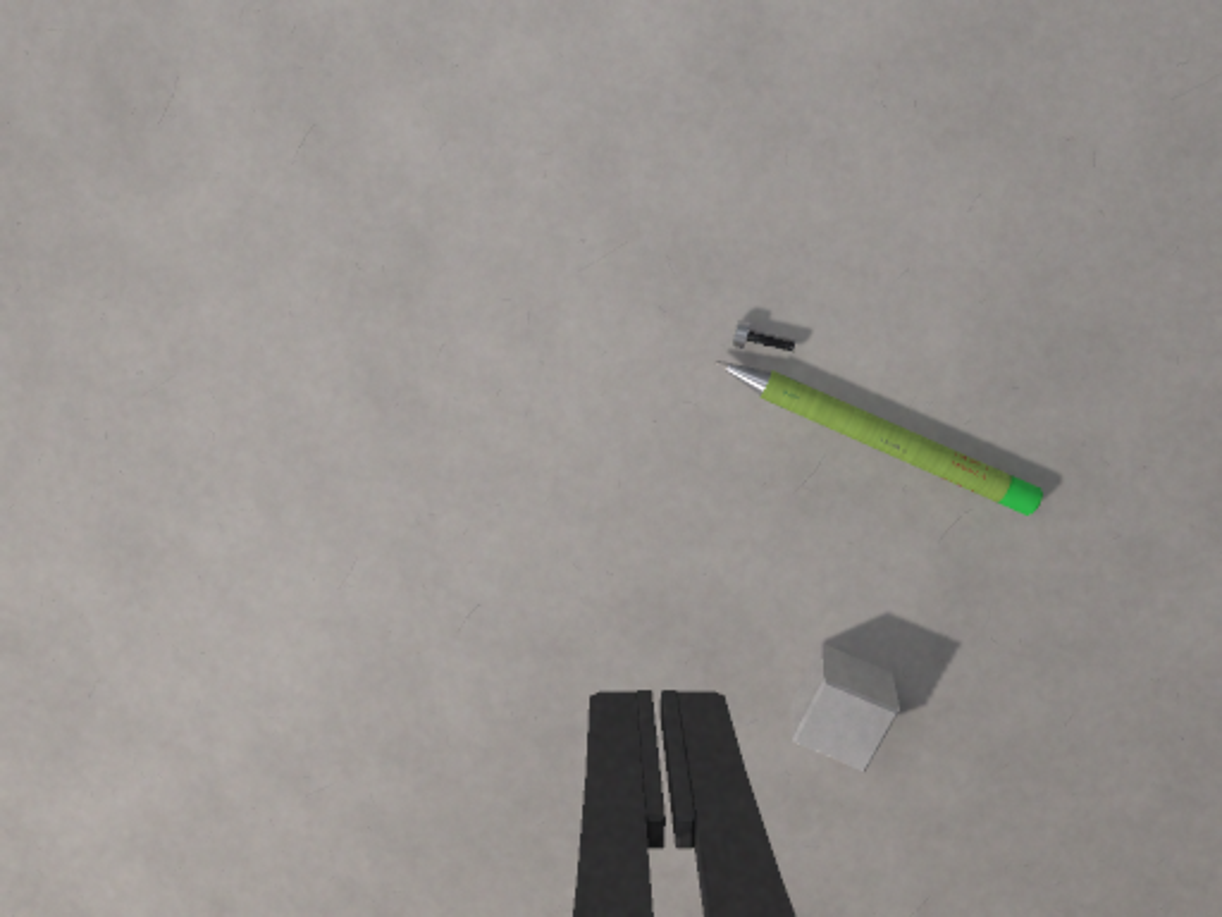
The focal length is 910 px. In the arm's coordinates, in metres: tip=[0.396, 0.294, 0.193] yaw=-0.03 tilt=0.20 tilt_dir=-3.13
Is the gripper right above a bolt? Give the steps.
Bolt: pixel (755, 337)
Spot straight below the gripper: (750, 340)
Gap right in the image ≈ 0.002 m
Gap up in the image ≈ 0.002 m
Image right, in the arm's axes = (cos(yaw), sin(yaw)) = (cos(-0.03), sin(-0.03)) = (1.000, -0.030)
Image up, in the arm's axes = (-sin(yaw), cos(yaw)) = (0.030, 1.000)
Move = gap right * image right + gap up * image up = 0.002 * (1.000, -0.030) + 0.002 * (0.030, 1.000) = (0.002, 0.002) m
Target = tip + move = (0.396, 0.294) + (0.002, 0.002) = (0.398, 0.296) m
Distance to move = sqrt(0.002^2 + 0.002^2) = 0.003 m
Lined up (within 0.02 m)? 0.003 < 0.02, so yes
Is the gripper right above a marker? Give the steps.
Marker: pixel (889, 438)
Spot straight below the gripper: (750, 340)
Gap right in the image ≈ 0.059 m
Gap up in the image ≈ -0.036 m
Image right, in the arm's axes = (cos(yaw), sin(yaw)) = (cos(-0.03), sin(-0.03)) = (1.000, -0.030)
Image up, in the arm's axes = (-sin(yaw), cos(yaw)) = (0.030, 1.000)
Move = gap right * image right + gap up * image up = 0.059 * (1.000, -0.030) + (-0.036) * (0.030, 1.000) = (0.058, -0.038) m
Target = tip + move = (0.396, 0.294) + (0.058, -0.038) = (0.454, 0.256) m
Distance to move = sqrt(0.058^2 + (-0.038)^2) = 0.069 m
Lined up (within 0.02 m)? 0.069 >= 0.02, so no
